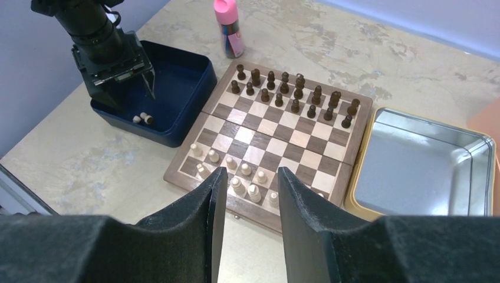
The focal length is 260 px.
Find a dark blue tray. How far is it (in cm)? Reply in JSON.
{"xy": [186, 79], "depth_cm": 55.4}
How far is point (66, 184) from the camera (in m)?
0.473
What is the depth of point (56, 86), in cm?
56.5
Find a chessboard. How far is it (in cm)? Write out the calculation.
Pixel: (256, 135)
Edges: (200, 114), (350, 175)
Size in the image = √((350 - 200)² + (175 - 114)²) = 162 px
Physical size ≈ 28.7 cm
Distance from the camera = focal length × physical size / size in the image = 260 × 28.7 / 162 = 46.1 cm
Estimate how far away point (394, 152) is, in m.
0.448
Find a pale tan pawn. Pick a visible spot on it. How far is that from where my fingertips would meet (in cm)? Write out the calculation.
Where the fingertips would meet: at (251, 171), depth ≈ 15.0 cm
Pale tan pawn: at (238, 188), depth ≈ 41.4 cm
Forward = object depth - fingertip depth = 41.4 - 15.0 = 26.4 cm
Right of the fingertips ≈ -2.5 cm
Down from the fingertips ≈ 5.4 cm
Distance = √(forward² + right² + down²) = √(26.4² + (-2.5)² + 5.4²) = 27.1 cm
